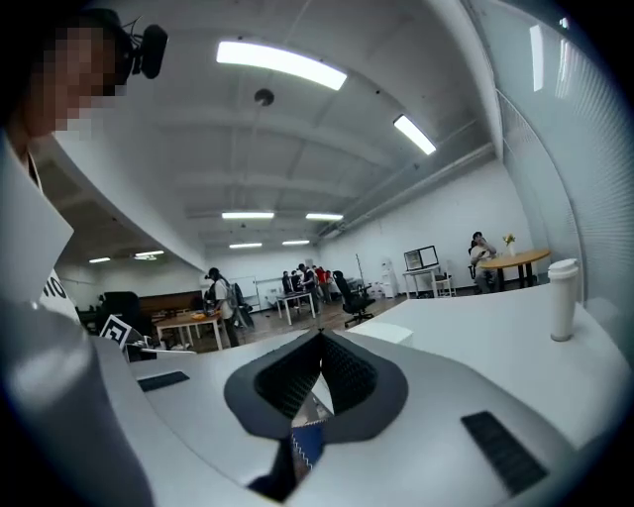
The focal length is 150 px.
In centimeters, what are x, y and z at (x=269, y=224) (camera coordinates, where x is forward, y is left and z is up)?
(530.4, 186.9, 115.1)

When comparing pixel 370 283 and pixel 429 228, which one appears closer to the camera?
pixel 429 228

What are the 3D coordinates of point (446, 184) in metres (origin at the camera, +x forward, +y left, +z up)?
(2.732, -2.953, 1.672)

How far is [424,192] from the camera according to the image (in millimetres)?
3242

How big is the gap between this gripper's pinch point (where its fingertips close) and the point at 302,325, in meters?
3.665

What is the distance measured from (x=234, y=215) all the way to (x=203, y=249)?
3.571 m

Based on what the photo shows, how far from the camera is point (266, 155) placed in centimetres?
269.3

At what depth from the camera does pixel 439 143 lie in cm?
202.2

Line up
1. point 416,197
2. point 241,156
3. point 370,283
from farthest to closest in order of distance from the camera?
point 370,283, point 416,197, point 241,156

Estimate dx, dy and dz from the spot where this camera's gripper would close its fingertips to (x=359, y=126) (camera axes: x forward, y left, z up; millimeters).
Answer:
(2231, -750, 2565)

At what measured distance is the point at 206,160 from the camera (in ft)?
7.473

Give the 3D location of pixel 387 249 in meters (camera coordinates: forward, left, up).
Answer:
(4.392, -2.060, 0.200)

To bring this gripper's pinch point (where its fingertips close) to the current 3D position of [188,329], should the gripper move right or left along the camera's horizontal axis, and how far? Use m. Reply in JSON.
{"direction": "left", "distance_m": 2.844}

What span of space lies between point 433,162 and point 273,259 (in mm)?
6449

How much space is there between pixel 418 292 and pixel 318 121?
177.33 inches

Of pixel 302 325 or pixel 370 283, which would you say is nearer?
pixel 302 325

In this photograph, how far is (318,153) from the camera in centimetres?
294.2

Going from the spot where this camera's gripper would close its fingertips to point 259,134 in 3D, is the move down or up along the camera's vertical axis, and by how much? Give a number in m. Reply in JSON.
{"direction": "up", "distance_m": 2.234}

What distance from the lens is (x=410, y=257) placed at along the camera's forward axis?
3.280 meters

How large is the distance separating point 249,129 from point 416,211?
4187 mm

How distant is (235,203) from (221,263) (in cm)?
310.5

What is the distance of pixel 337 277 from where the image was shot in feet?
8.937

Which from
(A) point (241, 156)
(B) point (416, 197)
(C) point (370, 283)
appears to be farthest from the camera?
(C) point (370, 283)

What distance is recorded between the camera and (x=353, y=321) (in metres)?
2.809

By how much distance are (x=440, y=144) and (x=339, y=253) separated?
505.3cm

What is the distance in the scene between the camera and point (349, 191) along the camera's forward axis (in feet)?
14.810

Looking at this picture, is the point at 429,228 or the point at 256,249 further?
the point at 256,249
